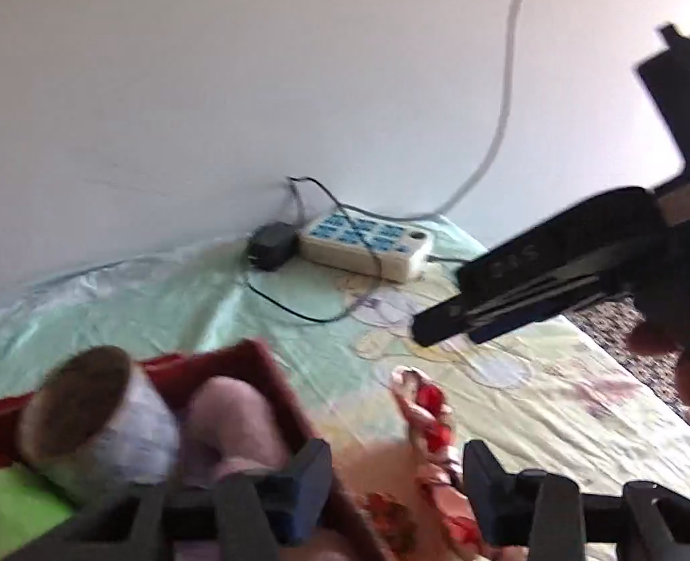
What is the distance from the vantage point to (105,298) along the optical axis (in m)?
0.556

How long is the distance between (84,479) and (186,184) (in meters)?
0.481

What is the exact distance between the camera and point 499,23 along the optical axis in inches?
26.65

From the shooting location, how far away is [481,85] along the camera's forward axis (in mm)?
725

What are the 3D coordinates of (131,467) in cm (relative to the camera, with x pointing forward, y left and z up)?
(20.0, 9.9, -8.1)

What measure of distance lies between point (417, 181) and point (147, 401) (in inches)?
24.69

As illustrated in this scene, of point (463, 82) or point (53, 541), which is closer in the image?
point (53, 541)

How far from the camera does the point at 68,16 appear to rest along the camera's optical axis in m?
0.449

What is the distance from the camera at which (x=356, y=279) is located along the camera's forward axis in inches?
23.53

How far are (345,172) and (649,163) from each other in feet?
2.525

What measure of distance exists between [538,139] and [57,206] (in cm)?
77.3

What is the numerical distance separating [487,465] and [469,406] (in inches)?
12.82

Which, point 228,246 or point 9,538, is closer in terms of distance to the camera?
point 9,538

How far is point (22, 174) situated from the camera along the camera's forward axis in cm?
50.9

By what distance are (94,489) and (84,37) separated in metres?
0.505

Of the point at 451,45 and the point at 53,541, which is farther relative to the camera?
the point at 451,45

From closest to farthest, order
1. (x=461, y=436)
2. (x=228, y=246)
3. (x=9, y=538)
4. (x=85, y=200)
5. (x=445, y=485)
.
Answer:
1. (x=9, y=538)
2. (x=445, y=485)
3. (x=461, y=436)
4. (x=85, y=200)
5. (x=228, y=246)

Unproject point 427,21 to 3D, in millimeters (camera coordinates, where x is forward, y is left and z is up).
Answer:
(636, -105, 372)

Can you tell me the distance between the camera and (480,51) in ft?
2.270

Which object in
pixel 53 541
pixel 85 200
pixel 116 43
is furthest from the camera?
pixel 85 200

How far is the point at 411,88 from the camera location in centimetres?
68.4

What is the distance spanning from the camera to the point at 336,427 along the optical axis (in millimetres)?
399

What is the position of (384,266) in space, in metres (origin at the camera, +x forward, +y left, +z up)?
(0.596, -0.047, 0.017)
